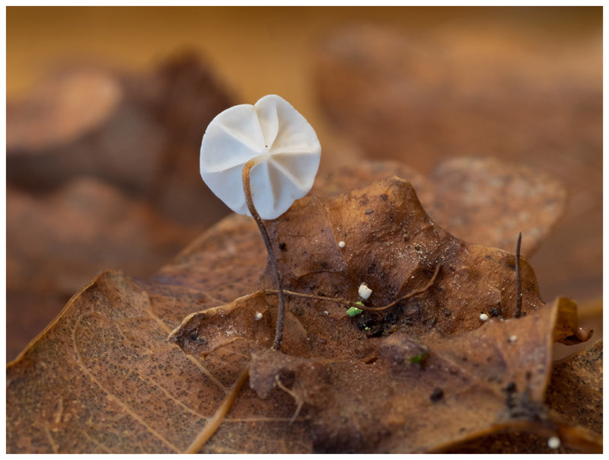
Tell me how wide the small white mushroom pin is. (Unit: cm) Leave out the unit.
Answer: 0.9
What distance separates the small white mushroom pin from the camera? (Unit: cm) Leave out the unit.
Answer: 6.9
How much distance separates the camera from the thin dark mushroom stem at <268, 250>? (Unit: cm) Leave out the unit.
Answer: 6.7
